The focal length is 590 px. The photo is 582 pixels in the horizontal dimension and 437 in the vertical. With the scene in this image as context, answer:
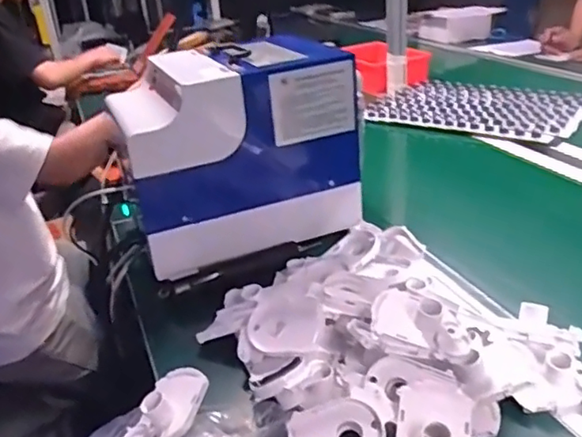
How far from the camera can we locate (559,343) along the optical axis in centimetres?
62.5

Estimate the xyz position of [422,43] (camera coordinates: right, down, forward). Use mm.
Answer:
(452, -603, 2043)

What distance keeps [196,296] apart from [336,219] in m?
0.234

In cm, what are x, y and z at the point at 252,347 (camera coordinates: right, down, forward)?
(-4.2, 13.9, 64.0)

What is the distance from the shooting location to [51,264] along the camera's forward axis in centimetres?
107.3

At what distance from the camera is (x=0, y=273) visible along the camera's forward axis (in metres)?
1.039

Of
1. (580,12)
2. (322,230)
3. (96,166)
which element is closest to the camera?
(322,230)

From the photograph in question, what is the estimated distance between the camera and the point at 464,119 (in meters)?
1.311

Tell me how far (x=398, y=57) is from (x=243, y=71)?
856mm

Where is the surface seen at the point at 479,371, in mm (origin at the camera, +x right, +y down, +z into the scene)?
(182, 148, 575)

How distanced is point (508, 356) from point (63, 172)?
747 millimetres

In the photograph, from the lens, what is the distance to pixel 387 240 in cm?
83.9

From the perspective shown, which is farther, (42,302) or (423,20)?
(423,20)

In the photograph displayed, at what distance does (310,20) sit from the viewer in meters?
2.669

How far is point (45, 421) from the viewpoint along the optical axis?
1.396m

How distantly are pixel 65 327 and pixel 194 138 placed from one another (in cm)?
57.3

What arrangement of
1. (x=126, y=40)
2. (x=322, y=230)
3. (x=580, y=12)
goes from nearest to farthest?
(x=322, y=230)
(x=580, y=12)
(x=126, y=40)

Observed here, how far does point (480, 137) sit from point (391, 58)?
37.6 centimetres

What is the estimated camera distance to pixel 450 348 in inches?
22.81

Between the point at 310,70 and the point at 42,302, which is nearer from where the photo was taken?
the point at 310,70

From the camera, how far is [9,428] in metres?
1.338

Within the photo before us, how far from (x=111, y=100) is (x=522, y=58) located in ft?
4.483

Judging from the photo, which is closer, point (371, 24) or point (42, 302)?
point (42, 302)
